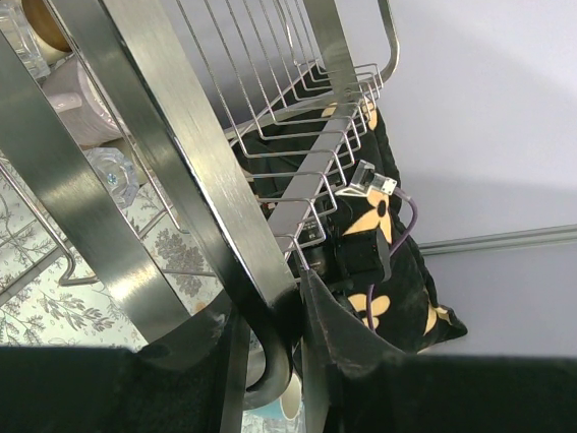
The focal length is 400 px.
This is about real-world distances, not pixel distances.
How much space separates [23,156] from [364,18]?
0.622 m

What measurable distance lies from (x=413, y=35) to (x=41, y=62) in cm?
52.7

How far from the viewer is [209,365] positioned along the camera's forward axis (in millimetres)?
61

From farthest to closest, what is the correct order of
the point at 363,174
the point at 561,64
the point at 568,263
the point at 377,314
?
the point at 568,263
the point at 377,314
the point at 561,64
the point at 363,174

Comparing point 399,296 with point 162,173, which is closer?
point 162,173

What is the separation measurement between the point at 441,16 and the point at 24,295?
681 mm

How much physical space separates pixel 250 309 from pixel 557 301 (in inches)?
39.58

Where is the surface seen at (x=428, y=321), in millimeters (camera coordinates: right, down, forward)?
(314, 236, 882)

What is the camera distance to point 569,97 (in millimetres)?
678

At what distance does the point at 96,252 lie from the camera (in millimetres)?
133

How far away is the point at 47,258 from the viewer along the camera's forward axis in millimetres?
464

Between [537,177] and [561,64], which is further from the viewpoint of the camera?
[537,177]

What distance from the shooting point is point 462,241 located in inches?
41.46

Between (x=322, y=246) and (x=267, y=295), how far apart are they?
0.408m

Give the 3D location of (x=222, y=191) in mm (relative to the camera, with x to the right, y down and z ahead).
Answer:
(-16, -6, 97)

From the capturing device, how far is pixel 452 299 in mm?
995

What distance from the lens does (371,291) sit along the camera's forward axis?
0.738 metres

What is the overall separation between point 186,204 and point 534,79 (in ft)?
2.461

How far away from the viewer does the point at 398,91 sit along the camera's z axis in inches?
28.51

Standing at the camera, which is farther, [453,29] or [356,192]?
[453,29]

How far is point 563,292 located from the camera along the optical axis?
0.891 m

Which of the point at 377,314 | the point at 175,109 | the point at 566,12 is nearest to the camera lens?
the point at 175,109

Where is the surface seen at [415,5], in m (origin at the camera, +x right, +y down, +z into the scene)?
(0.190, -0.316, 0.599)
